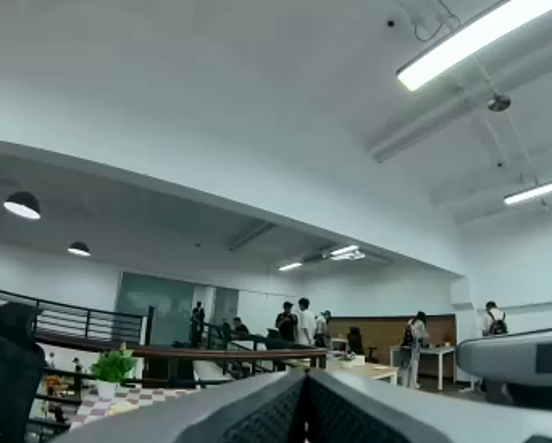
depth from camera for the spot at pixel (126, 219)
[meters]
It's 5.871 meters away.
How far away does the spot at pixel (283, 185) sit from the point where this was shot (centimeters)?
I'd say 231.1 centimeters.
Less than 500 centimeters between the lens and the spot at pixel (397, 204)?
Yep
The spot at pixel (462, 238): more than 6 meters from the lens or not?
Nope
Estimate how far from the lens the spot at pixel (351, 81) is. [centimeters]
I'd estimate 246.5 centimeters.
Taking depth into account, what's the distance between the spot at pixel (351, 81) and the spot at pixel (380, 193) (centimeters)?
The distance is about 144.5 centimeters.
